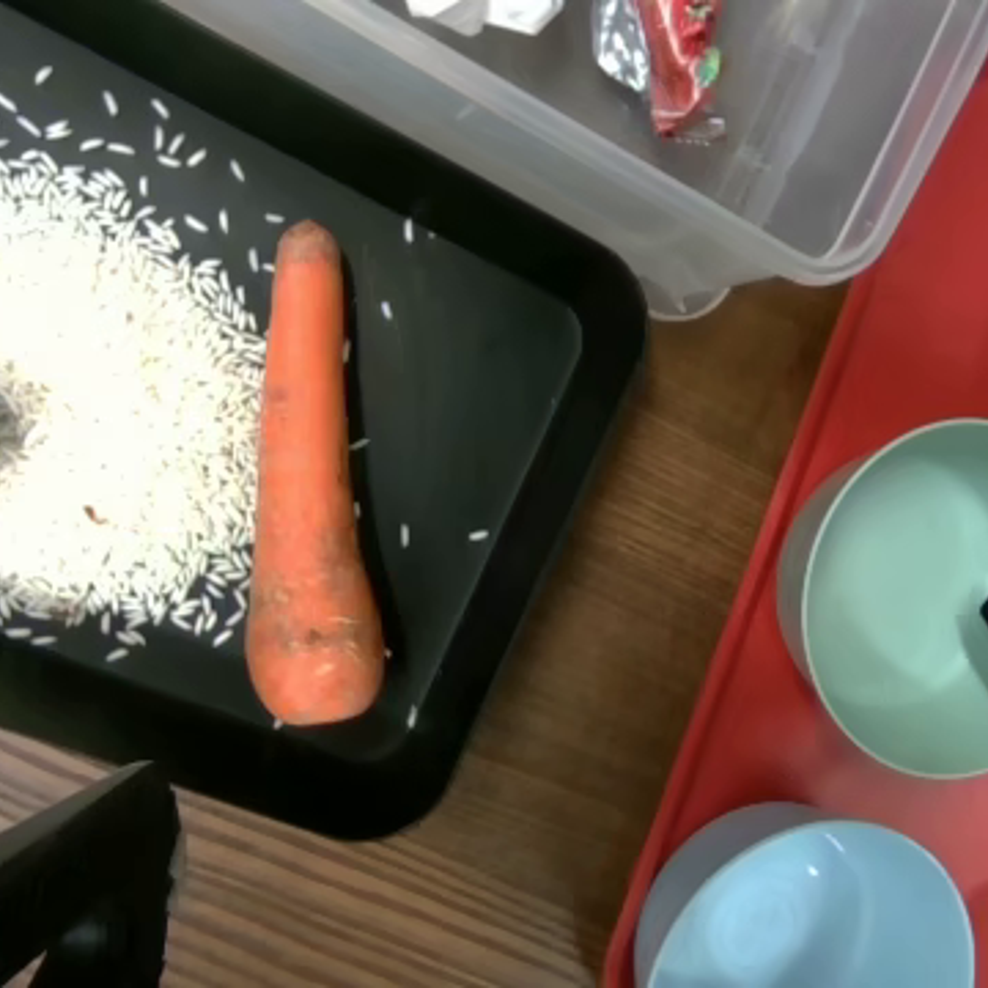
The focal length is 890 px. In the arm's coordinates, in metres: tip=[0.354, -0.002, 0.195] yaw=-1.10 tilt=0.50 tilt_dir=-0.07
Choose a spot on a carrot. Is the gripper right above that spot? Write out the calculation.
Carrot: pixel (316, 646)
Spot straight below the gripper: (446, 579)
Gap right in the picture: about -0.039 m
Gap up in the picture: about -0.013 m
Picture right, in the arm's axes = (cos(yaw), sin(yaw)) = (cos(-1.10), sin(-1.10)) = (0.454, -0.891)
Picture up, in the arm's axes = (-sin(yaw), cos(yaw)) = (0.891, 0.454)
Move = gap right * picture right + gap up * picture up = -0.039 * (0.454, -0.891) + (-0.013) * (0.891, 0.454) = (-0.029, 0.029) m
New position = tip + move = (0.354, -0.002) + (-0.029, 0.029) = (0.325, 0.027) m
Length of the move = sqrt((-0.029)^2 + 0.029^2) = 0.041 m
Lined up (within 0.02 m)? 0.041 >= 0.02, so no
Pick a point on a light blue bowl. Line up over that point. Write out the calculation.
Light blue bowl: pixel (802, 901)
Spot straight below the gripper: (446, 579)
Gap right in the picture: about 0.130 m
Gap up in the picture: about -0.124 m
Picture right, in the arm's axes = (cos(yaw), sin(yaw)) = (cos(-1.10), sin(-1.10)) = (0.454, -0.891)
Picture up, in the arm's axes = (-sin(yaw), cos(yaw)) = (0.891, 0.454)
Move = gap right * picture right + gap up * picture up = 0.130 * (0.454, -0.891) + (-0.124) * (0.891, 0.454) = (-0.051, -0.172) m
New position = tip + move = (0.354, -0.002) + (-0.051, -0.172) = (0.303, -0.174) m
Length of the move = sqrt((-0.051)^2 + (-0.172)^2) = 0.179 m
Lined up already (within 0.02 m)? 0.179 >= 0.02, so no
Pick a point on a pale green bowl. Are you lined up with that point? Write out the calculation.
Pale green bowl: pixel (950, 517)
Spot straight below the gripper: (446, 579)
Gap right in the picture: about 0.189 m
Gap up in the picture: about 0.018 m
Picture right, in the arm's axes = (cos(yaw), sin(yaw)) = (cos(-1.10), sin(-1.10)) = (0.454, -0.891)
Picture up, in the arm's axes = (-sin(yaw), cos(yaw)) = (0.891, 0.454)
Move = gap right * picture right + gap up * picture up = 0.189 * (0.454, -0.891) + 0.018 * (0.891, 0.454) = (0.102, -0.160) m
New position = tip + move = (0.354, -0.002) + (0.102, -0.160) = (0.456, -0.162) m
Length of the move = sqrt(0.102^2 + (-0.160)^2) = 0.190 m
Lined up (within 0.02 m)? 0.190 >= 0.02, so no
